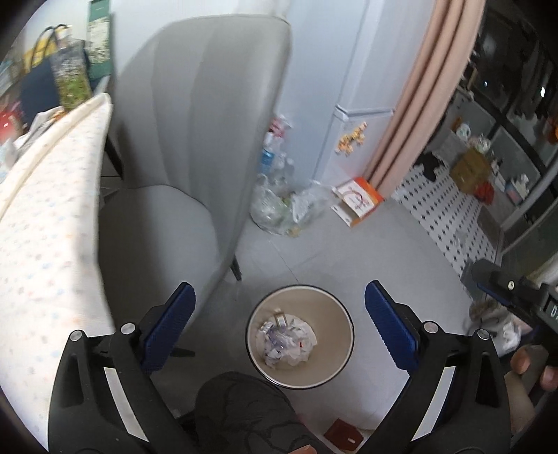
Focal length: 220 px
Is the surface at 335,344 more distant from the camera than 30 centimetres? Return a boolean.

true

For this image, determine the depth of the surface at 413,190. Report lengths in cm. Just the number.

145.3

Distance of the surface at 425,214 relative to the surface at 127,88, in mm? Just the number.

1782

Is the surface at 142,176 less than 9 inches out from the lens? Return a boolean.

false

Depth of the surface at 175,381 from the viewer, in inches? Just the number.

23.4

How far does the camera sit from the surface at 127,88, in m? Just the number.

0.350

